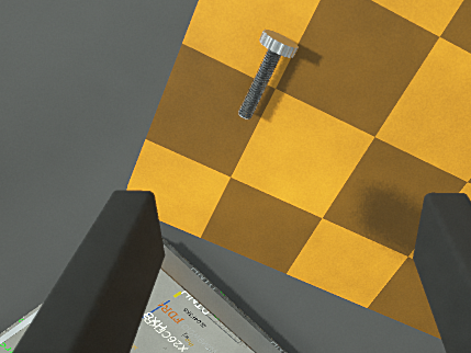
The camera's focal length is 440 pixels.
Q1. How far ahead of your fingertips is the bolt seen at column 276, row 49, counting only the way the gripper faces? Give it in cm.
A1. about 6.3 cm

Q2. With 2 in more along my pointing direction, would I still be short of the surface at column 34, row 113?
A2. yes

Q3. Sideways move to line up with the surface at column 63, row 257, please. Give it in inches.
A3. 4.5 in to the left

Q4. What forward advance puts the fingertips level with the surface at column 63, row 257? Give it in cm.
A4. about 7.6 cm

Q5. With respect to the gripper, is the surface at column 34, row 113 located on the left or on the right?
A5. left

